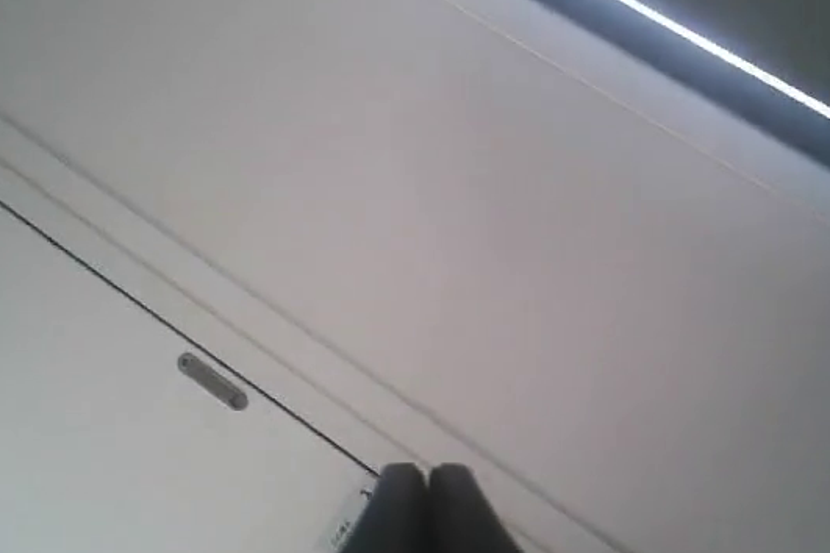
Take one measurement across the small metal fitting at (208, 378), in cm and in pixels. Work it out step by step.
Real size: about 12.4 cm
Endpoints: (178, 356), (246, 406)
Apparent size = sqrt((246 - 178)^2 + (406 - 356)^2) = 84 px
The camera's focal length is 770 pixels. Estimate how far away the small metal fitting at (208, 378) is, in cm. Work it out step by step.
Distance from the camera = focal length * real size / apparent size = 770 * 12.4 / 84 = 113.7 cm
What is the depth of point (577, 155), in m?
1.18
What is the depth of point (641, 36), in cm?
118.3
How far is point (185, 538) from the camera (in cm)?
109.0
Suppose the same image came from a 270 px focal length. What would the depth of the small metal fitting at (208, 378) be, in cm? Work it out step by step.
Distance from the camera = focal length * real size / apparent size = 270 * 12.4 / 84 = 39.9 cm
